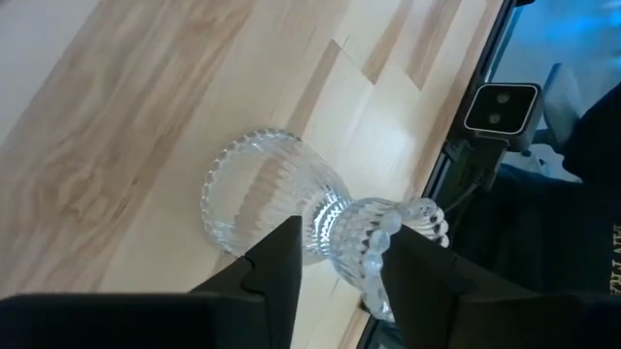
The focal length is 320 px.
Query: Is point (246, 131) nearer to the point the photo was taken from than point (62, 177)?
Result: nope
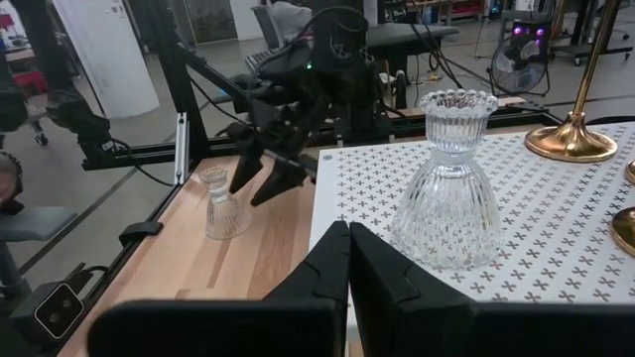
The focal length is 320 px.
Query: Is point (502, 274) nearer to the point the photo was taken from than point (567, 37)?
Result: yep
